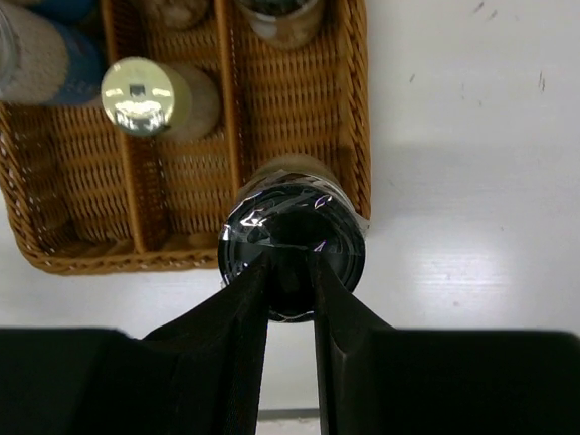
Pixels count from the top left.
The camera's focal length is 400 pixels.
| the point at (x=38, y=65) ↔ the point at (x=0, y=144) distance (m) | 0.116 |
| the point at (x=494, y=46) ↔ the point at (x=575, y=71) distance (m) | 0.079 |
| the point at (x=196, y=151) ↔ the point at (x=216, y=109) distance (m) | 0.049 |
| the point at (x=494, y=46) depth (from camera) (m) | 0.337 |
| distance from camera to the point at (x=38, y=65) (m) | 0.236 |
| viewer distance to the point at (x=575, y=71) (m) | 0.339 |
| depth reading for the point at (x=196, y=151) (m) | 0.363 |
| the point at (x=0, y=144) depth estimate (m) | 0.315 |
